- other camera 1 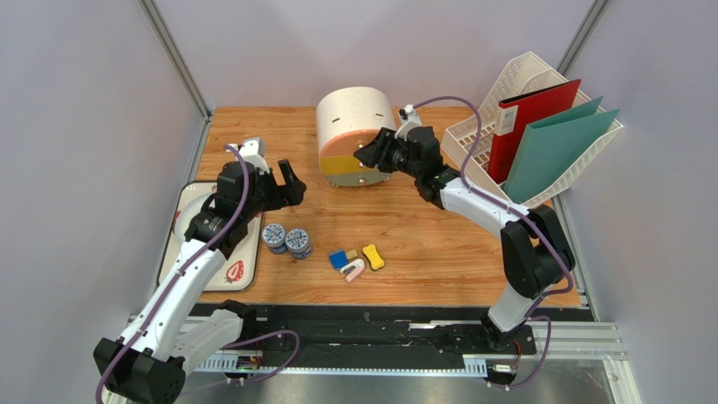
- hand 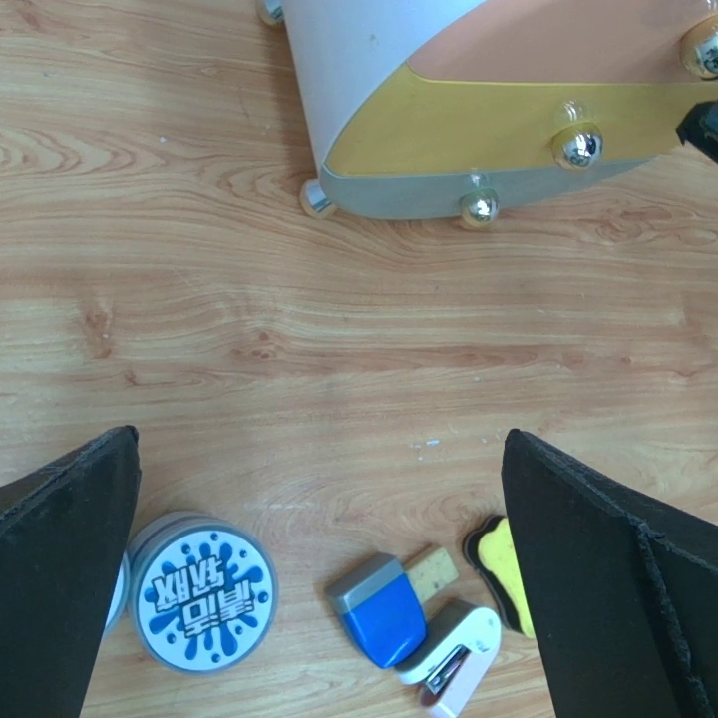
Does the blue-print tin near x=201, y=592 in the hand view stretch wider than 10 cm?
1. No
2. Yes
1. No

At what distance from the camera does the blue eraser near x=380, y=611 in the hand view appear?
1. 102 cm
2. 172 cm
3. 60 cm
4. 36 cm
4. 36 cm

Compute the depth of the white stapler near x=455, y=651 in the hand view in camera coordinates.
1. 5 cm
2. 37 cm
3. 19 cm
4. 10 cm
2. 37 cm

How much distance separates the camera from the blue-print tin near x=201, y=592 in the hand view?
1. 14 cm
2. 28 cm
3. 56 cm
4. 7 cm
2. 28 cm

